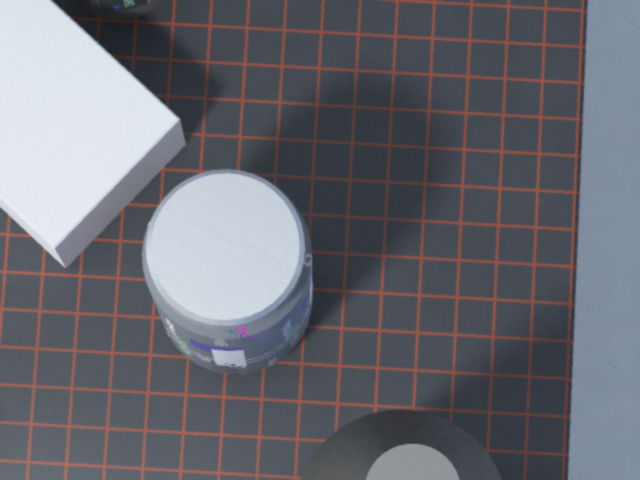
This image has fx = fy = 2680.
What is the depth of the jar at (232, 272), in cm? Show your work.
Real size ≈ 6.4 cm
Edge pixels: (144, 272), (311, 272)
Size in the image = 311 − 144 = 167 px
Depth = focal length × real size ÷ size in the image = 2680 × 6.4 ÷ 167 = 102.7 cm
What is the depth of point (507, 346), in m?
1.141
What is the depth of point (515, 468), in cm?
113.2
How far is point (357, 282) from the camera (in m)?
1.145
